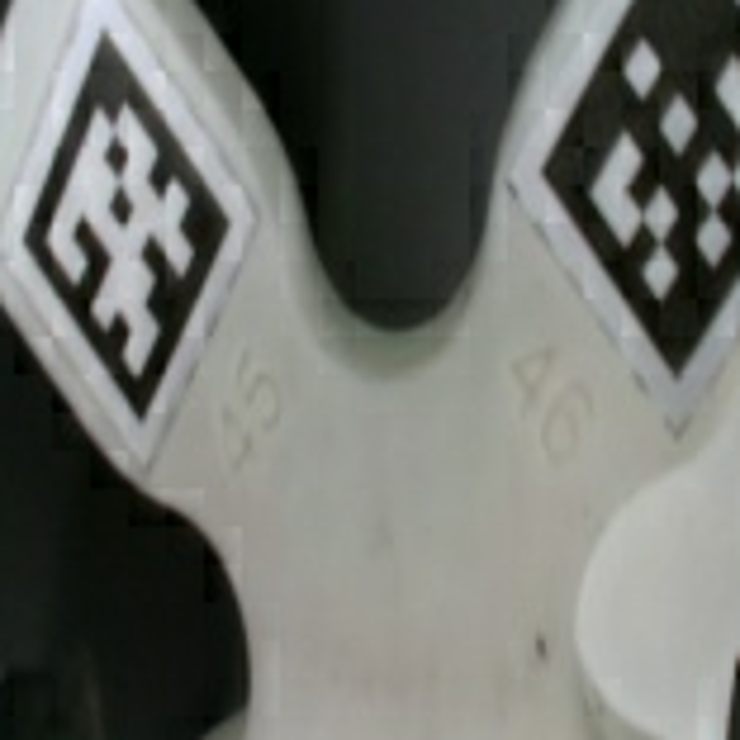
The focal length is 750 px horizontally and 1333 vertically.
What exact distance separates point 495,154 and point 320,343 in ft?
0.183

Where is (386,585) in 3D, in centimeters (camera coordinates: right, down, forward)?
(0.2, 1.5, 9.3)

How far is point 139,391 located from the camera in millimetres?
95

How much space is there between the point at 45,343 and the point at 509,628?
0.203ft

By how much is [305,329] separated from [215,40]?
25 mm

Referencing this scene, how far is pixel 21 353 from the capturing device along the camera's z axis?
0.354 feet

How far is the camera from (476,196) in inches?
5.24

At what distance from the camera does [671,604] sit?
15.7 cm

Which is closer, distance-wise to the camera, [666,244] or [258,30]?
[666,244]

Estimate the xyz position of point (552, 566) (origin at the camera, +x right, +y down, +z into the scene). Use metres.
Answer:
(0.021, 0.013, 0.089)

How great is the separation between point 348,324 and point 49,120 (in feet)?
0.129

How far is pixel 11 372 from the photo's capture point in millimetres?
108

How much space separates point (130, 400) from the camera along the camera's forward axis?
9.5 cm

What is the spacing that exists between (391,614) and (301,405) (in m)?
0.018

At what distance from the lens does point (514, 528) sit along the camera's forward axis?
0.089m

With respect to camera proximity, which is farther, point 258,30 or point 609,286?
point 258,30

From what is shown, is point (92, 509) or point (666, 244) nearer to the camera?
point (666, 244)

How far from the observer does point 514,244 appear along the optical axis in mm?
84

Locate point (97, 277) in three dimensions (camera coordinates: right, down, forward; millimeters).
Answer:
(-34, -7, 93)

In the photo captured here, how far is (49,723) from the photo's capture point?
7.3 centimetres
